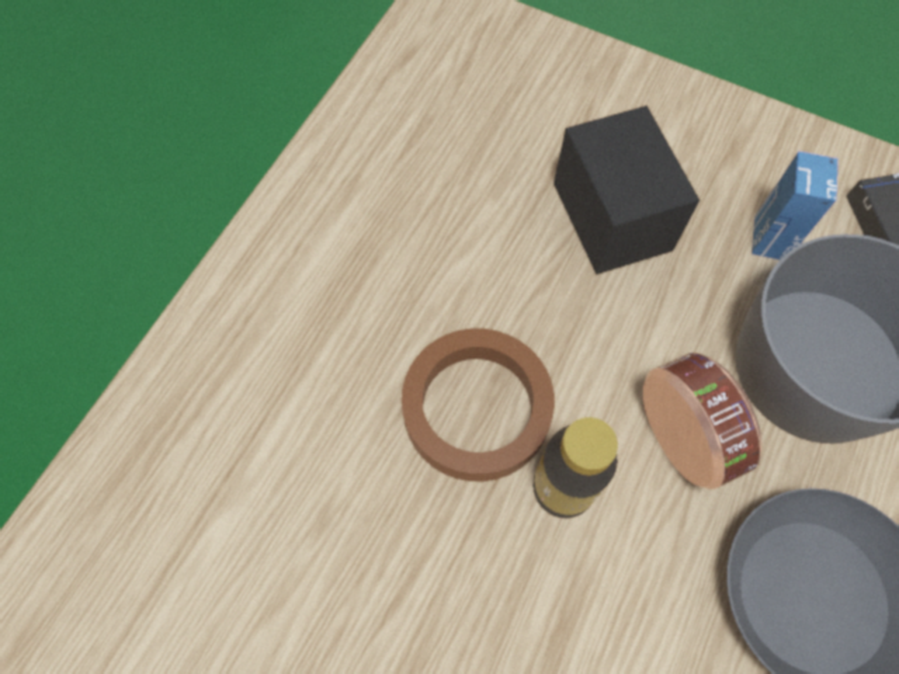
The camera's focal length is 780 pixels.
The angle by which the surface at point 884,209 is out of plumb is 89 deg.
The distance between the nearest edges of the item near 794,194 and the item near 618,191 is 6.0 cm.
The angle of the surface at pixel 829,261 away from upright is 6 deg.
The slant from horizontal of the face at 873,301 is 81 deg.
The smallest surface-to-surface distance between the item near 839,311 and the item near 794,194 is 2.1 cm.
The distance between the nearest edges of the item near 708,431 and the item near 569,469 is 5.2 cm.
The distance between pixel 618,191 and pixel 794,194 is 11.7 cm.
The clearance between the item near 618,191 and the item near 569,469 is 14.5 cm.
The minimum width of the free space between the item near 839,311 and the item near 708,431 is 3.3 cm.
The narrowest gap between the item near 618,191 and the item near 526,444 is 9.0 cm.
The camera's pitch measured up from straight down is 24 deg.
